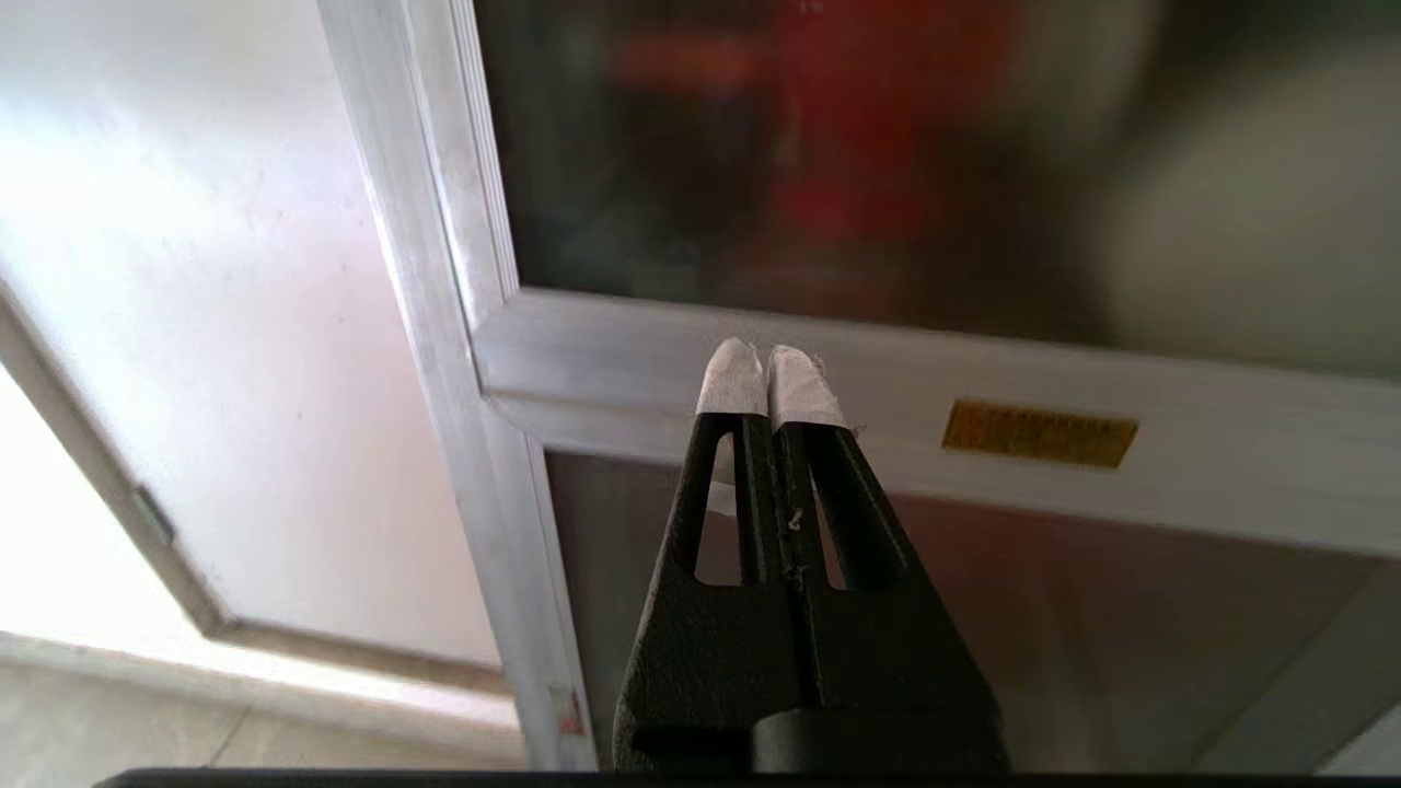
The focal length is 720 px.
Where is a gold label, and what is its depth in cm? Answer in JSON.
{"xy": [1040, 433], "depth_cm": 35.6}
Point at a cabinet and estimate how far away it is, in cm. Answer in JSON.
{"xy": [461, 326], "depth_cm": 39.3}
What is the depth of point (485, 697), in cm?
106.5
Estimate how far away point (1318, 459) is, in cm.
33.6
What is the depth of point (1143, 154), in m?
0.275
